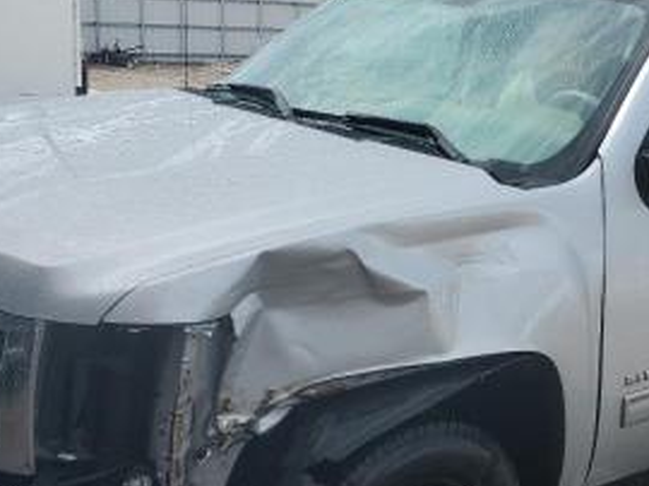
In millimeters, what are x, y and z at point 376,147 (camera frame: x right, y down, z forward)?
(145, -262, 3556)

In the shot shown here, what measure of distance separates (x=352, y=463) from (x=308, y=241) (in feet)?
1.86

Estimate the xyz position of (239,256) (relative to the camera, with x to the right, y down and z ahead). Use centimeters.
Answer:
(-18, 3, 278)

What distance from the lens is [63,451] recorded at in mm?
2713

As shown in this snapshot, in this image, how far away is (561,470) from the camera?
139 inches

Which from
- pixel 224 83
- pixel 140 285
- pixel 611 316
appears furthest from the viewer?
pixel 224 83

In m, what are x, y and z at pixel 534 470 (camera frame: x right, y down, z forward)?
(0.59, 0.65, 3.54)

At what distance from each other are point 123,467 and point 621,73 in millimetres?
1881

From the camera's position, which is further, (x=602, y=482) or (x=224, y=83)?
(x=224, y=83)

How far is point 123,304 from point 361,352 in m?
0.59

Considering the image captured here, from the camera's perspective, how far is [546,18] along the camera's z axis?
13.1 feet

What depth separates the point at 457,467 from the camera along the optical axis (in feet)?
10.5

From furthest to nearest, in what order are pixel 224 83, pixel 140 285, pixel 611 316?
pixel 224 83 → pixel 611 316 → pixel 140 285

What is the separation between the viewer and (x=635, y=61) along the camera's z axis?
3.71 m

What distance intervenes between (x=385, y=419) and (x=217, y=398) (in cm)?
49

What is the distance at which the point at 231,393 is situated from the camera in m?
2.76

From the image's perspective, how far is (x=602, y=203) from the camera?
11.3 feet

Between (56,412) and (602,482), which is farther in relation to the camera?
(602,482)

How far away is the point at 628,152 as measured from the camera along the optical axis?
11.6 feet

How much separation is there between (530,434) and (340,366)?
2.61ft

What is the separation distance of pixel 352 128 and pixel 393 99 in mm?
195

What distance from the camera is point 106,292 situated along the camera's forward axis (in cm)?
266

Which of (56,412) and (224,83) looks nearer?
(56,412)
